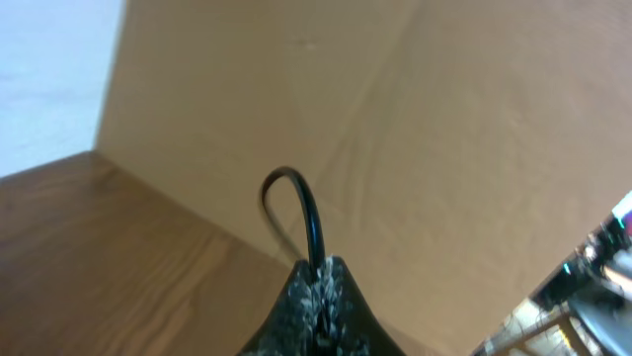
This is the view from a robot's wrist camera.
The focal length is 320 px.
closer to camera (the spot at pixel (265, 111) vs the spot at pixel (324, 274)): the spot at pixel (324, 274)
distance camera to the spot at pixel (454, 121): 460 millimeters
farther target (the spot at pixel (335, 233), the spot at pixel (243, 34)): the spot at pixel (335, 233)
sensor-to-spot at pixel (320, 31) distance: 462 millimeters
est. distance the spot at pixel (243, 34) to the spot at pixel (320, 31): 121 millimeters
